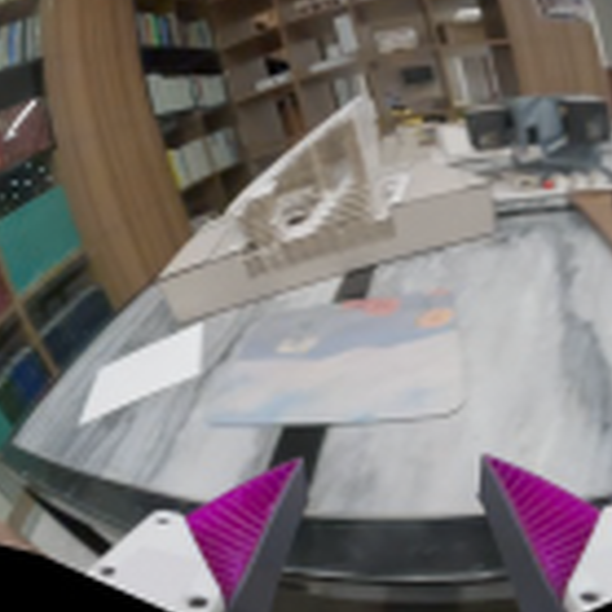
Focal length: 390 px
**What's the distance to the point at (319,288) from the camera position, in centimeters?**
57.3 centimeters

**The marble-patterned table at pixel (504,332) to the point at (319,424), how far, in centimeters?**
20.2 centimeters

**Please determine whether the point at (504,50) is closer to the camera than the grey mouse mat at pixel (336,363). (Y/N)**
N

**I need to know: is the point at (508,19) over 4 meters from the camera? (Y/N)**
N

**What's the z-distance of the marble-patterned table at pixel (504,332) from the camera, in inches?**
13.6 inches

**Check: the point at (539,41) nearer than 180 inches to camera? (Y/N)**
Y

